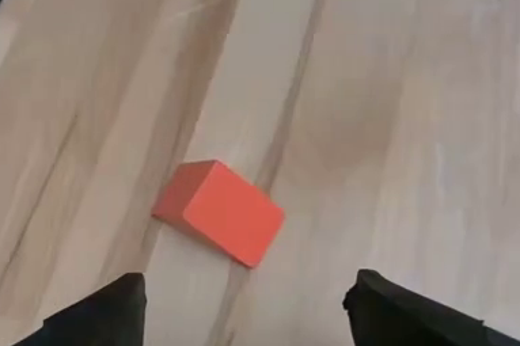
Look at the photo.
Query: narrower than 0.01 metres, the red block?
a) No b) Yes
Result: a)
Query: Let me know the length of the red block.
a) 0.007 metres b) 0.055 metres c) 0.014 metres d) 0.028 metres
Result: b)
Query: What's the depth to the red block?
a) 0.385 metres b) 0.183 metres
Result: b)
